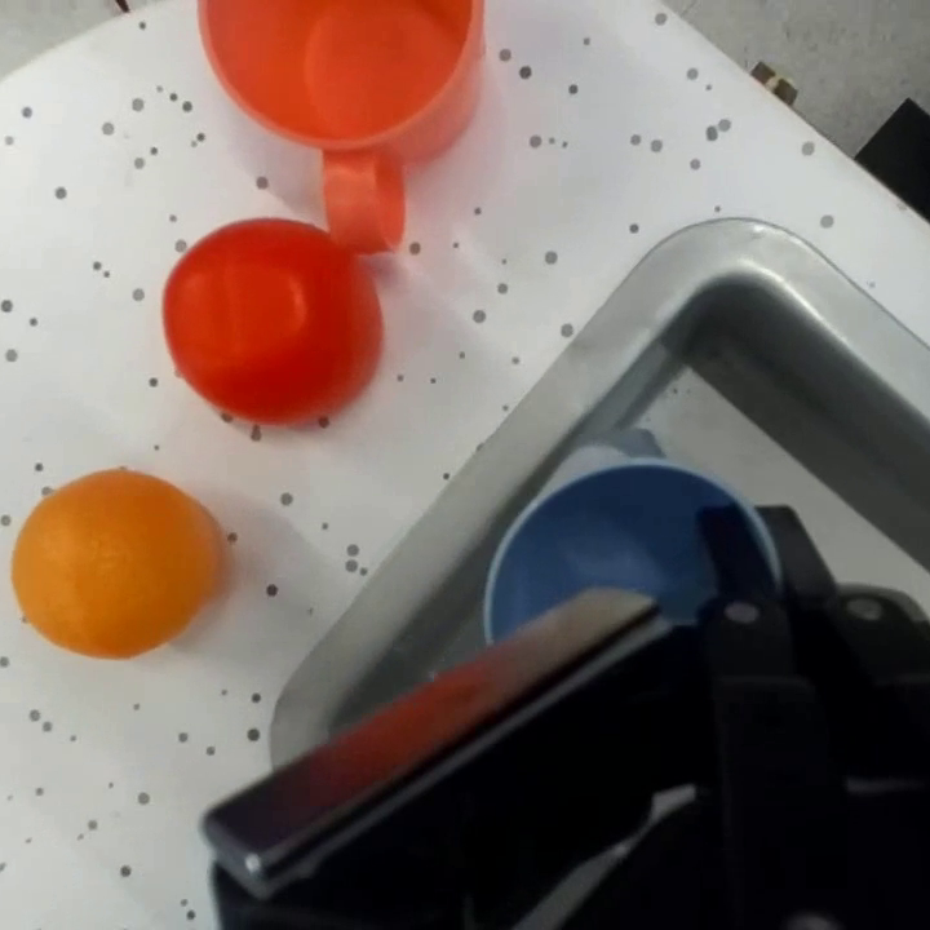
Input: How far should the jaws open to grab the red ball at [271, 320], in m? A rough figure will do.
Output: 0.04 metres
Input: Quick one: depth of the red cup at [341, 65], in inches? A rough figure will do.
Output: 9 inches
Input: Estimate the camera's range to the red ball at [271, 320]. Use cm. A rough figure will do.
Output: 20 centimetres
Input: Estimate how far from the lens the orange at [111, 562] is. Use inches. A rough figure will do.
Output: 8 inches
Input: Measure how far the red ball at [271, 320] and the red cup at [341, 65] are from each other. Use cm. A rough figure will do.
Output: 7 centimetres
